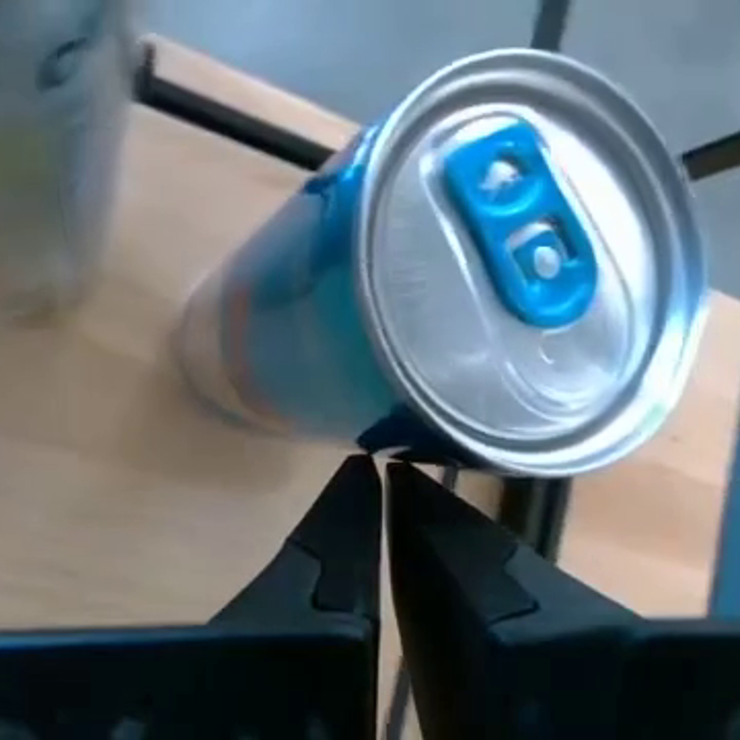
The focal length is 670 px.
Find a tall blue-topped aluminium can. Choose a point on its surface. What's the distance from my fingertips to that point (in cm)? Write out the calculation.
Where the fingertips would meet: pixel (397, 485), depth ≈ 10.9 cm
Tall blue-topped aluminium can: pixel (486, 309), depth ≈ 8.0 cm
Forward = object depth − fingertip depth = 8.0 − 10.9 = -2.9 cm
Right of the fingertips ≈ 0.8 cm
Down from the fingertips ≈ -2.6 cm
Total distance = √(forward² + right² + down²) = √((-2.9)² + 0.8² + (-2.6)²) = 4.0 cm
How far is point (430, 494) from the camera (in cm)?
8.8
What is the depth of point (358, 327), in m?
0.077
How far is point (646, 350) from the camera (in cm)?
8.8
